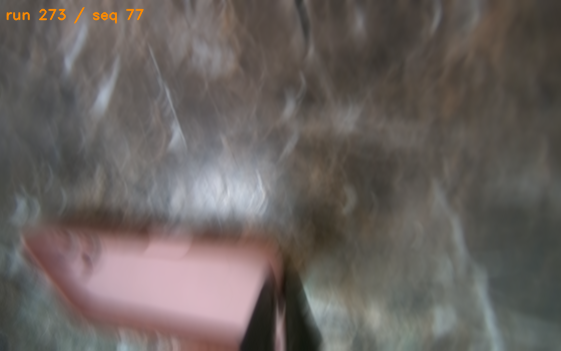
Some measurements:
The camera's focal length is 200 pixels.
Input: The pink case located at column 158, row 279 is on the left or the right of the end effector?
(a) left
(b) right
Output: a
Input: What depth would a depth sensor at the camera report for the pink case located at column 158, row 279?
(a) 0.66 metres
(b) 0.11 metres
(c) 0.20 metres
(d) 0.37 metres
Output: b
